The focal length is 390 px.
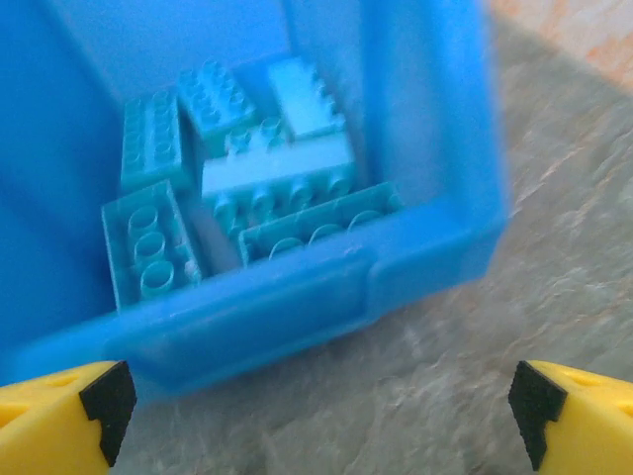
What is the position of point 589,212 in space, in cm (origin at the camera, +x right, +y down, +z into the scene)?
(11.8, -1.0, 16.7)

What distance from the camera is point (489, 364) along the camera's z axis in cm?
13.6

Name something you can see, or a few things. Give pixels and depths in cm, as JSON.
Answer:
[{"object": "light blue legos", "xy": [247, 168], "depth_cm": 16.4}]

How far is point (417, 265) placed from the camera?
110 millimetres

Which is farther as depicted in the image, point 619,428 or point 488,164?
point 488,164

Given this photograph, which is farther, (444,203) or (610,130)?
(610,130)

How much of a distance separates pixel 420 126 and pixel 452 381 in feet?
0.286

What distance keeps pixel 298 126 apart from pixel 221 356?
0.106m

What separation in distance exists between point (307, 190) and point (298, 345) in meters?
0.065

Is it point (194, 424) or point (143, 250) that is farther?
point (143, 250)

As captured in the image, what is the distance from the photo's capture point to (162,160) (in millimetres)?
193

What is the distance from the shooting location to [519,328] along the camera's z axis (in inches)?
5.59

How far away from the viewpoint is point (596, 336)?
0.447ft

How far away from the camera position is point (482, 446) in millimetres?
122

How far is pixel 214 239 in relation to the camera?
7.21 inches

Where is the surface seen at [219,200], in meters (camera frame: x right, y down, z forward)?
(-0.042, -0.014, 0.161)

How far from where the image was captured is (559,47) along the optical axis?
242 mm

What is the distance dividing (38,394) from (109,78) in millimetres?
243
